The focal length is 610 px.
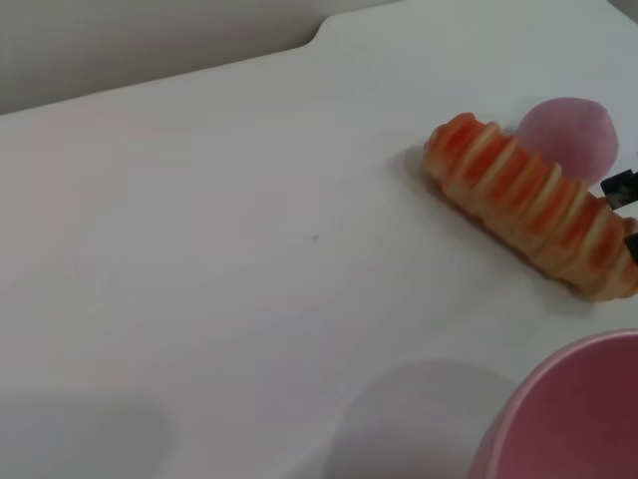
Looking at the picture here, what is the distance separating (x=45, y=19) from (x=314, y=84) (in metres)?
0.168

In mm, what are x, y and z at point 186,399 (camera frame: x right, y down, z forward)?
(-51, 64, 247)

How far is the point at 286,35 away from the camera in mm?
447

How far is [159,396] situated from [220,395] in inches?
0.96

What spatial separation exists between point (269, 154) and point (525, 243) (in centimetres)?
15.6

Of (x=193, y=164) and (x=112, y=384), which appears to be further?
(x=193, y=164)

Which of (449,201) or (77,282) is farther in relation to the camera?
(449,201)

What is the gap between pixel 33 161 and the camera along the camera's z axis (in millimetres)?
295

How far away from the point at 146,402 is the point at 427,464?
122mm

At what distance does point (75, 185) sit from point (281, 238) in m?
0.103

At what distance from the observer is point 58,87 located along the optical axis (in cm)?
34.4

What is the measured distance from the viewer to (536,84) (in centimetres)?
50.3

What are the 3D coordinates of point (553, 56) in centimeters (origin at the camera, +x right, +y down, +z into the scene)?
(21.5, -16.5, 54.5)

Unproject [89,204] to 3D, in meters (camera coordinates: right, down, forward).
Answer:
(-0.106, -0.018, 0.290)

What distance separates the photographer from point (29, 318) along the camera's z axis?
0.247 m

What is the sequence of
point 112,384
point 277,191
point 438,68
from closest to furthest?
point 112,384 < point 277,191 < point 438,68

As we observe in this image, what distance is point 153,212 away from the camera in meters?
0.299

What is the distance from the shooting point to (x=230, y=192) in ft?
1.063

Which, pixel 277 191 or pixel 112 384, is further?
pixel 277 191

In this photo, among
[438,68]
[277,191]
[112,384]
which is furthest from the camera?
[438,68]

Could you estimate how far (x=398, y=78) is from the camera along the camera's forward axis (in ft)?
1.456

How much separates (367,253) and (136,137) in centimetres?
13.9

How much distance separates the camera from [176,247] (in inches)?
11.45
